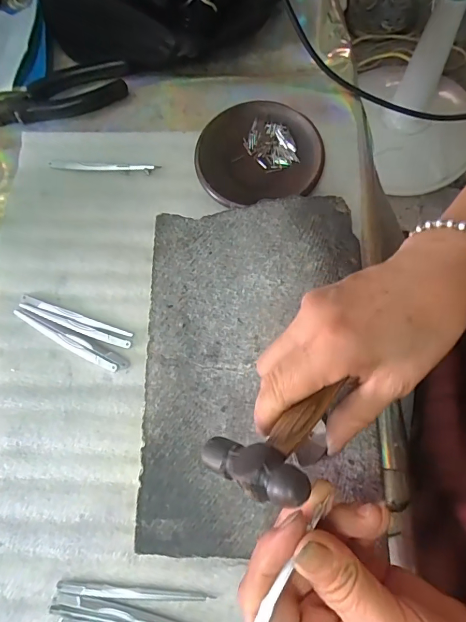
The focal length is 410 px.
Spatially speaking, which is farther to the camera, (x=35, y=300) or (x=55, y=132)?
(x=55, y=132)

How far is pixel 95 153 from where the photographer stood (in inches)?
15.49

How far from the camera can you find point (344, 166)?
379 millimetres

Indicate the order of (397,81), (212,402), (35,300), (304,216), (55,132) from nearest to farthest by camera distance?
(212,402) < (304,216) < (35,300) < (55,132) < (397,81)

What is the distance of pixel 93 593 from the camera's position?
286mm

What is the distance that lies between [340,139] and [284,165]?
0.061 m

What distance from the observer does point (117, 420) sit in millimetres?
321

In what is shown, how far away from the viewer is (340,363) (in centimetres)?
19.9

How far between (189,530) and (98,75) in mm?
428

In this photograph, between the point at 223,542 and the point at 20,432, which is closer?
the point at 223,542

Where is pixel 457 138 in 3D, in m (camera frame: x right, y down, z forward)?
(0.515, -0.395, 0.944)

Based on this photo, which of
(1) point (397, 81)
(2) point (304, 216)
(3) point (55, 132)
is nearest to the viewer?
(2) point (304, 216)

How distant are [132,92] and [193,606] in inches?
17.92

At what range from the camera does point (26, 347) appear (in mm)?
340

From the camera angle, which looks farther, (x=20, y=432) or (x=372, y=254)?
(x=372, y=254)

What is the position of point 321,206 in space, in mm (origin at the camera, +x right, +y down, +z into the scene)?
(67, -79, 310)

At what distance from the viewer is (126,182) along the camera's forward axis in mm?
384

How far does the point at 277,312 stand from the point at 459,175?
90.3 centimetres

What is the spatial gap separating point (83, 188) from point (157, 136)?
0.292 ft

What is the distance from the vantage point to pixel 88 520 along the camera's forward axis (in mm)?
300

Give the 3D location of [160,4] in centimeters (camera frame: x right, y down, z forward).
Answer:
(-7.1, -30.1, 40.4)

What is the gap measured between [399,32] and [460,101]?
24.8 centimetres

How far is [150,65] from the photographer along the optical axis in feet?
1.401
